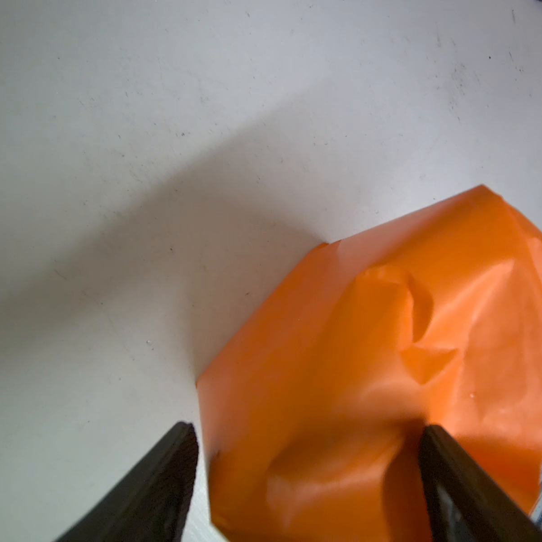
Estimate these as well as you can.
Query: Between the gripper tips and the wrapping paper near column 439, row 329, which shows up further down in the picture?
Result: The gripper tips
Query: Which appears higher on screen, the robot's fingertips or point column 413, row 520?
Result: The robot's fingertips
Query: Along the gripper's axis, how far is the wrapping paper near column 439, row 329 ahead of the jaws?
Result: Roughly 1.4 cm
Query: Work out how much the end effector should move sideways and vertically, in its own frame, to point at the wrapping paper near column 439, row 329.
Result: 4.1 cm right, 3.0 cm up
